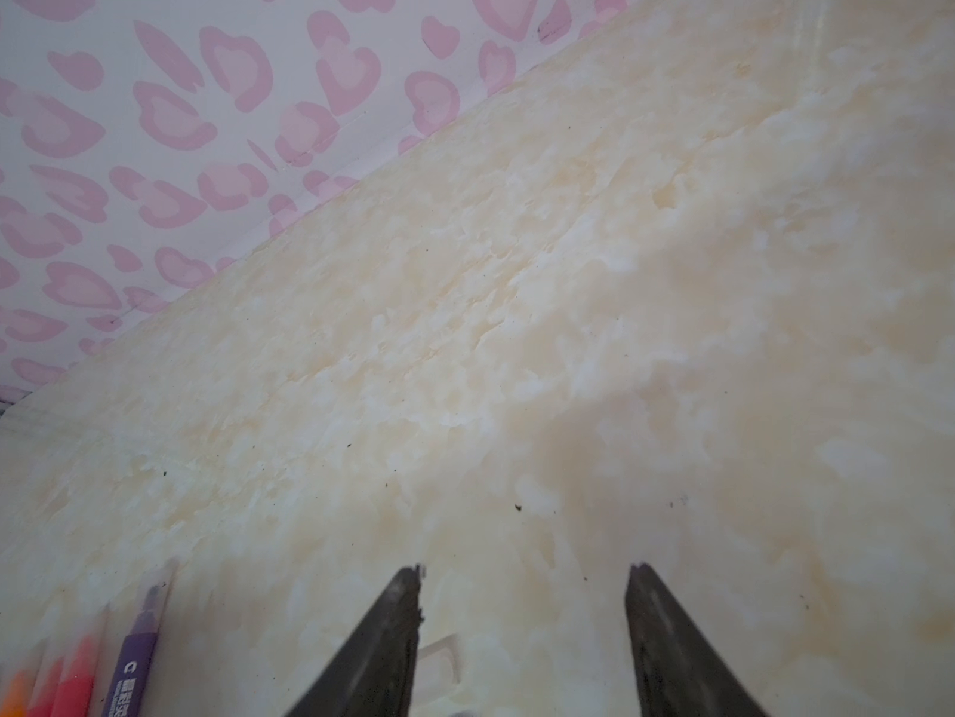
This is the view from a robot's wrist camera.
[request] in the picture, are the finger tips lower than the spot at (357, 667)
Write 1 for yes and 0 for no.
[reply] 0
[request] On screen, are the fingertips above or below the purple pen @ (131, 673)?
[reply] above
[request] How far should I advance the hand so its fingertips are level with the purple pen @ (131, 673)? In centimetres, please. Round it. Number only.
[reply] 7
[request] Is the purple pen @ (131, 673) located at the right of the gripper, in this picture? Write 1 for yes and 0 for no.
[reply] 0
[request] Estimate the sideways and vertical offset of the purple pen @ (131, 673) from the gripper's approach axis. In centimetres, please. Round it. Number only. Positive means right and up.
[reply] [-23, -17]
